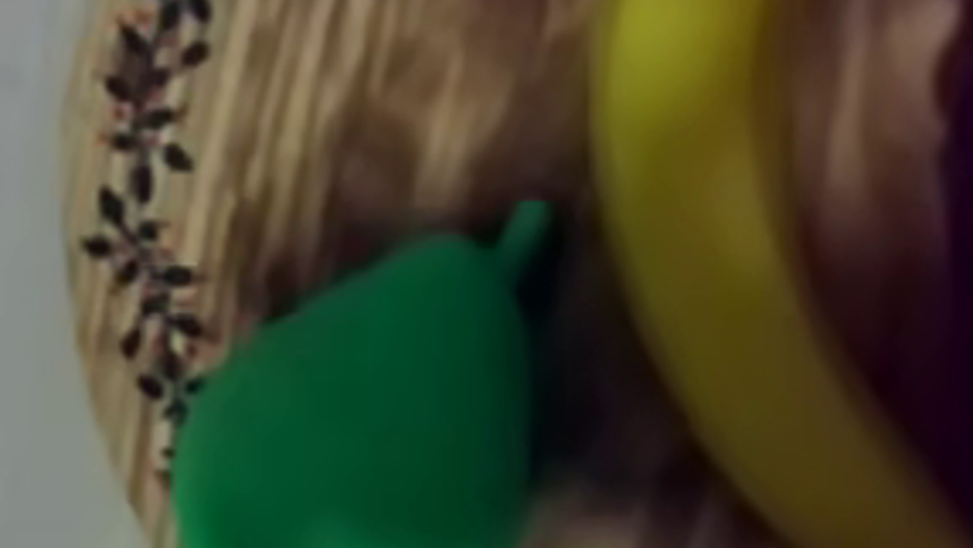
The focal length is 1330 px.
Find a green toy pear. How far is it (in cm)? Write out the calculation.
Location: (362, 454)
Opposite edges: (189, 413), (531, 439)
Span in the image = √((531 - 189)² + (439 - 413)²) = 343 px
Physical span ≈ 6.2 cm
Depth = focal length · physical span / span in the image = 1330 · 6.2 / 343 = 24.0 cm
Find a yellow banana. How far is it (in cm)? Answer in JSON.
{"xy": [736, 284], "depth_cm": 21.3}
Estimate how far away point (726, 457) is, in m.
0.229
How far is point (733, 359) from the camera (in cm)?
21.7
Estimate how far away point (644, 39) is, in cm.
21.1
